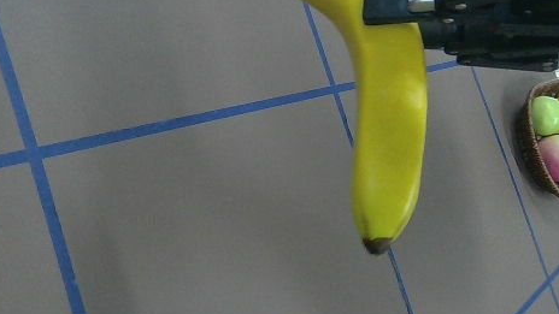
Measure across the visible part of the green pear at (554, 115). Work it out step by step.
Real size ≈ 6.2 cm
Endpoints: (554, 99), (554, 134)
Apparent size = 134 - 99 = 35 px
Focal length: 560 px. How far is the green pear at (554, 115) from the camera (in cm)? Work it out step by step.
Distance = focal length · real size / apparent size = 560 · 6.2 / 35 = 99.2 cm
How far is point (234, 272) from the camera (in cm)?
52.5
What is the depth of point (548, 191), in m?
1.074
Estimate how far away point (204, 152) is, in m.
0.533
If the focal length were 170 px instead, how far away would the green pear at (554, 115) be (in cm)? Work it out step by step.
Distance = focal length · real size / apparent size = 170 · 6.2 / 35 = 30.1 cm
